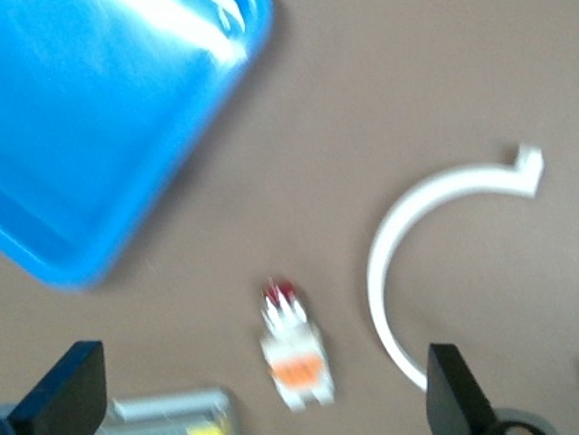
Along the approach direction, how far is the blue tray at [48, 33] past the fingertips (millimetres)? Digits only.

254

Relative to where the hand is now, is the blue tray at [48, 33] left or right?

left

